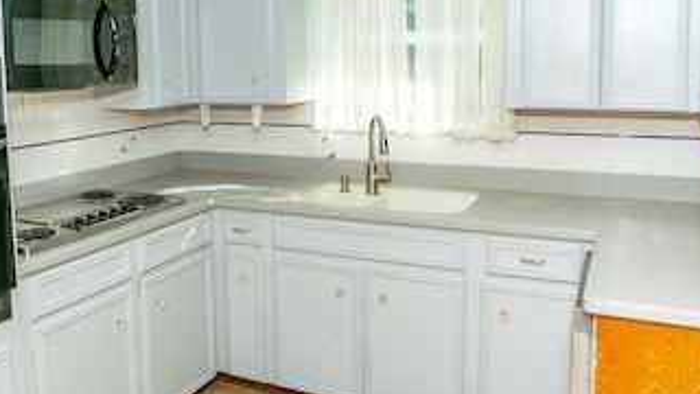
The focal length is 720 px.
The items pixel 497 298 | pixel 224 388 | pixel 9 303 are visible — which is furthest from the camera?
pixel 224 388

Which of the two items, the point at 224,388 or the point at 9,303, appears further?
the point at 224,388

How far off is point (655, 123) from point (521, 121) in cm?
52

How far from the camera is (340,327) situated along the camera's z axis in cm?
309

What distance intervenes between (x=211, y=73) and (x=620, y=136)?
6.09ft

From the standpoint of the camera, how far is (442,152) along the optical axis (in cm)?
339

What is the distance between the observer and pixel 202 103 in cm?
354

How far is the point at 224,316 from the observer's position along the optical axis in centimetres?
330

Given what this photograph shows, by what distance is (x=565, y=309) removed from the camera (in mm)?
2727

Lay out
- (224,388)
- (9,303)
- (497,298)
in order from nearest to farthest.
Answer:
(9,303)
(497,298)
(224,388)

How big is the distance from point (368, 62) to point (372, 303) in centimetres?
115

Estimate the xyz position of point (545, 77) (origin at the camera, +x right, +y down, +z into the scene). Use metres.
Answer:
(0.76, -0.48, 2.91)

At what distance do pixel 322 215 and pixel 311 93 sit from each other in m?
0.83

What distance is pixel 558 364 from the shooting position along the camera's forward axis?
2786 mm

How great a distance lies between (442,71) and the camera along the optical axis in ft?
10.9

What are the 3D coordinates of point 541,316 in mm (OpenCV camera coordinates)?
(682, 424, 2763)

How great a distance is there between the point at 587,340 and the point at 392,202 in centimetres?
126

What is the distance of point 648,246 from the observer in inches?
95.4

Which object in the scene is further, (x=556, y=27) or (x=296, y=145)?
(x=296, y=145)

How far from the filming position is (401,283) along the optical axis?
9.66ft

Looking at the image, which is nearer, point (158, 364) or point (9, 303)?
point (9, 303)

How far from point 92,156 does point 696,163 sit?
8.41ft

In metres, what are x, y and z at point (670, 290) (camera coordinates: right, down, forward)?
(0.82, 0.23, 2.00)
